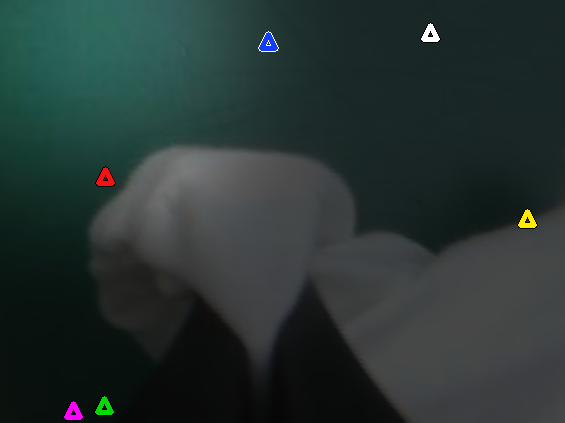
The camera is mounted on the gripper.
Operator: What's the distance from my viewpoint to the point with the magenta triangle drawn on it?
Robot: It's about 324mm away.
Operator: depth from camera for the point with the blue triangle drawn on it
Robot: Looks like 329mm.
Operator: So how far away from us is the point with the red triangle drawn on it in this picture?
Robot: It's roughly 326mm from the lens.
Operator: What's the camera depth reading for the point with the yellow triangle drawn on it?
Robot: I'd say 331mm.
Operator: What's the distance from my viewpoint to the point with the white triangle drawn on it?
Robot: It's about 331mm away.
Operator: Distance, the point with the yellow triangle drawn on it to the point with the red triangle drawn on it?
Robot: 151mm
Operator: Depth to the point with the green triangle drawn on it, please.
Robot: It's about 323mm away.
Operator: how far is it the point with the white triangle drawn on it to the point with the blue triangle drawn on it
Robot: Best guess: 60mm.
